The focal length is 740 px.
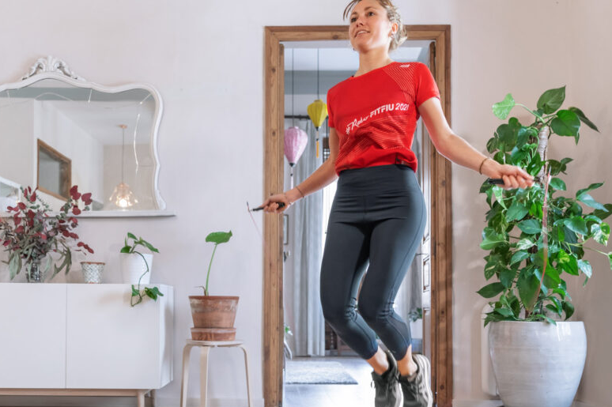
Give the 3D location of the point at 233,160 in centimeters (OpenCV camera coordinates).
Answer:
(-40, -24, 409)

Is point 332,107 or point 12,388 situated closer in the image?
point 332,107

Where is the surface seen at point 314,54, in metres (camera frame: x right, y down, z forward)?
(0.08, -1.40, 6.95)

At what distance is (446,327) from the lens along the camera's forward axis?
4.01 metres

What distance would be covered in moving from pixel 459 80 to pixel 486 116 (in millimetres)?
253

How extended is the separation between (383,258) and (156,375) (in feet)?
6.33

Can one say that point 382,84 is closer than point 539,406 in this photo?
Yes

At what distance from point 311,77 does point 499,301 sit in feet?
14.6

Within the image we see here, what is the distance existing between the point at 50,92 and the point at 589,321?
320 cm

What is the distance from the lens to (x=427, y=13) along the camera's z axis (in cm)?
419

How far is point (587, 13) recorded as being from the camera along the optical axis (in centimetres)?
401

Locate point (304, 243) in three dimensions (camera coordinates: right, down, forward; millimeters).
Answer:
(-23, 430, 8018)

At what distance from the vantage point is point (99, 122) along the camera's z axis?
13.5 ft

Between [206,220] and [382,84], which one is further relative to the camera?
[206,220]

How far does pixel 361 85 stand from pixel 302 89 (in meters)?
5.56

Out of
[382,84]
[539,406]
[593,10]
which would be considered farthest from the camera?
[593,10]

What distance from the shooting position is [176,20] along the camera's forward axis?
418 cm

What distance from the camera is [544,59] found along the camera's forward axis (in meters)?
4.19

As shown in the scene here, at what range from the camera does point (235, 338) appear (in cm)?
386

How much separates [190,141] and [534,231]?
1889 millimetres

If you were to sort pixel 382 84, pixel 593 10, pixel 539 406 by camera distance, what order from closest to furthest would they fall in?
pixel 382 84 < pixel 539 406 < pixel 593 10

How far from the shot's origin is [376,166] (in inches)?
82.9

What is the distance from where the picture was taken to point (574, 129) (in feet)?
11.5
